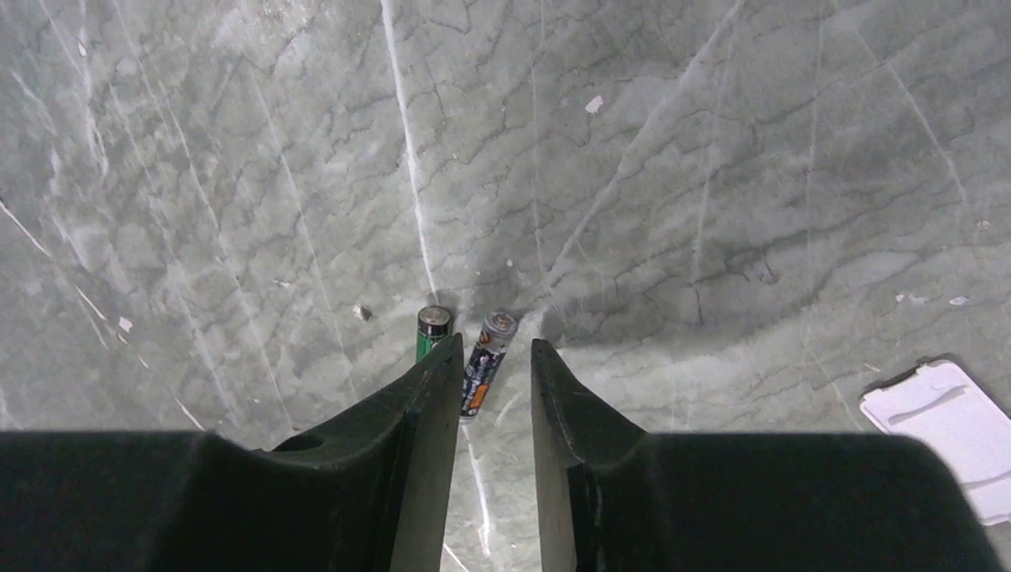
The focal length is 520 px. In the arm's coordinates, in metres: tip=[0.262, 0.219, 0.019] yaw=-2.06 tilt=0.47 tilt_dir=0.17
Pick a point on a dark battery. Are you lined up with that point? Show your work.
Dark battery: at (433, 316)
Going straight down, the gripper lands at: (501, 336)
Error right in the picture ≈ -0.021 m
Error up in the picture ≈ 0.005 m
Picture right, in the arm's axes = (cos(yaw), sin(yaw)) = (cos(-2.06), sin(-2.06)) = (-0.470, -0.883)
Picture up, in the arm's axes = (-sin(yaw), cos(yaw)) = (0.883, -0.470)
Move = error right × picture right + error up × picture up = -0.021 × (-0.470, -0.883) + 0.005 × (0.883, -0.470) = (0.014, 0.016) m
Target = tip + move = (0.262, 0.219) + (0.014, 0.016) = (0.276, 0.235) m
Length of the move = √(0.014² + 0.016²) = 0.021 m
Lined up (within 0.02 m)? 0.021 ≥ 0.02, so no
